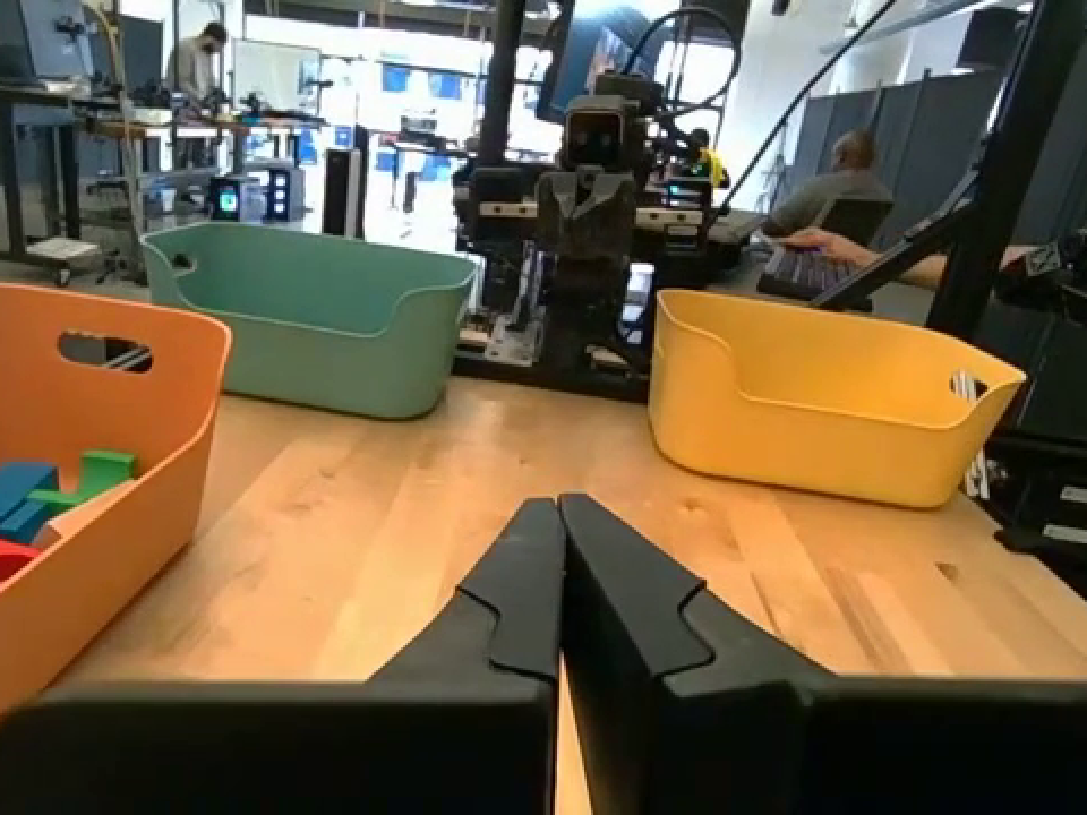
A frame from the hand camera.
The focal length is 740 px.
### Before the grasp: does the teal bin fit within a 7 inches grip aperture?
no

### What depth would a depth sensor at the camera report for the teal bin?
~29.3 inches

